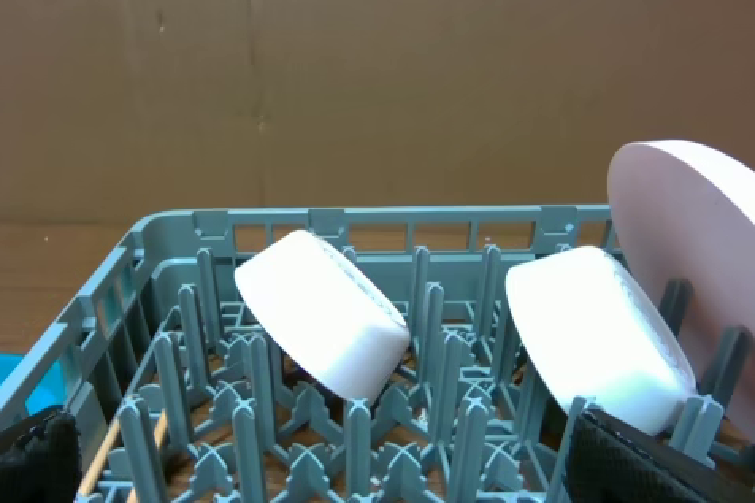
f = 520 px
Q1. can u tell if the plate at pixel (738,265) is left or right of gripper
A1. right

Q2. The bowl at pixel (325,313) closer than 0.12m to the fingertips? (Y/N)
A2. N

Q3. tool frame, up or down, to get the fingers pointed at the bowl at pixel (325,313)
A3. down

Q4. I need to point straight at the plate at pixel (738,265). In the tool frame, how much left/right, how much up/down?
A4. right 0.180m and down 0.029m

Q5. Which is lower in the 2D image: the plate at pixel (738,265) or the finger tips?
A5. the finger tips

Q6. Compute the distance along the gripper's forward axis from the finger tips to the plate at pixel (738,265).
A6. 0.128m

